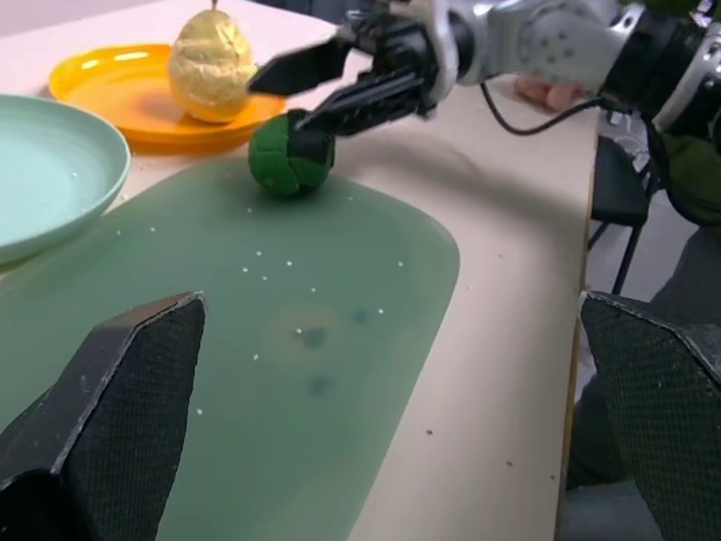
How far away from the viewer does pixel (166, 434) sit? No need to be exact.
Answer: The camera is 8 cm from pixel (166, 434).
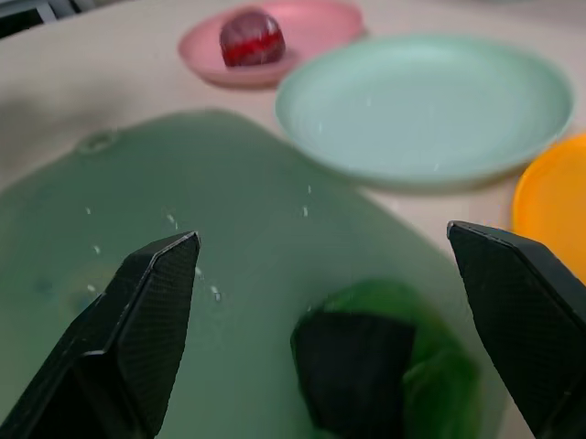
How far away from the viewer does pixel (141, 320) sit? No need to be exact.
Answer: The camera is 6 cm from pixel (141, 320).
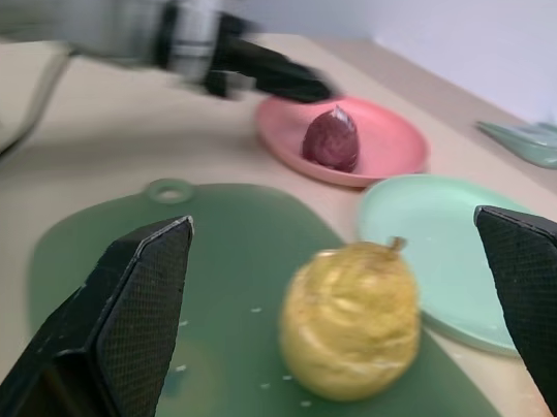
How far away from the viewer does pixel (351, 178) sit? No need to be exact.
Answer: The camera is 38 cm from pixel (351, 178).
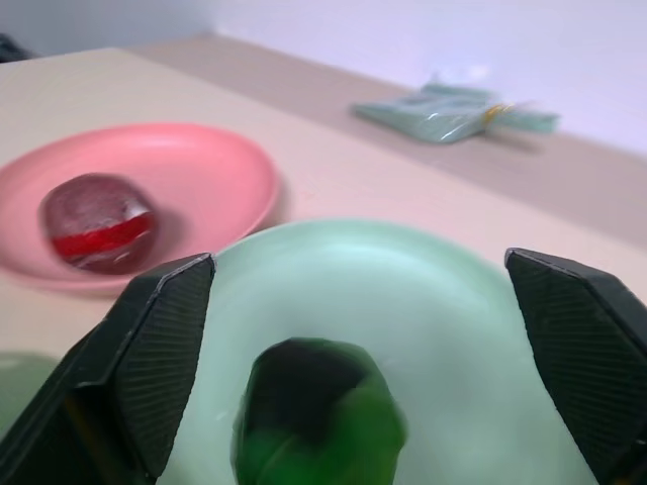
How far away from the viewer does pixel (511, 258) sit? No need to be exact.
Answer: The camera is 10 cm from pixel (511, 258).
